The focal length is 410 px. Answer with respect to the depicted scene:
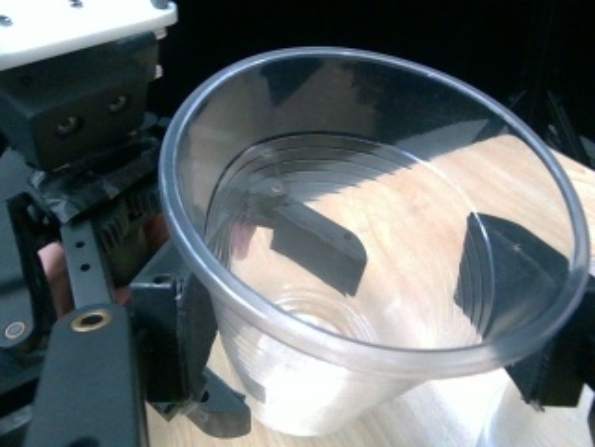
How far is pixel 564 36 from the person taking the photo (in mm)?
1167

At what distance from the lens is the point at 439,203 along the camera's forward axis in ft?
0.40

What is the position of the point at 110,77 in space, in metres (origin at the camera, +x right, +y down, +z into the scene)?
(-0.066, -0.052, 0.144)

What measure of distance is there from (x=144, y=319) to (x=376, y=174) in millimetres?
90

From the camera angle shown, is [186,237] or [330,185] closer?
[186,237]

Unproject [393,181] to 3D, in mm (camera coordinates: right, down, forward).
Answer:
(32, -14, 136)

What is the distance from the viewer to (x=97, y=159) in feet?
0.51

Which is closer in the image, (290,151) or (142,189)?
(290,151)

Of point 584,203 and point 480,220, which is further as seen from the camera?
point 584,203

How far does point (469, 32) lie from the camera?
1084mm

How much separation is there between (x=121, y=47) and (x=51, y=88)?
31 millimetres

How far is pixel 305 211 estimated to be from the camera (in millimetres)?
147

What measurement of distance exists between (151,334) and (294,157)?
2.85 inches

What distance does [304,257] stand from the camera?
159 mm

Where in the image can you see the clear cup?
[350, 252]

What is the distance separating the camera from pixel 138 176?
155mm

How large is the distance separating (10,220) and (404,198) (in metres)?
0.13

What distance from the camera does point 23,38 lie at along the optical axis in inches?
4.96
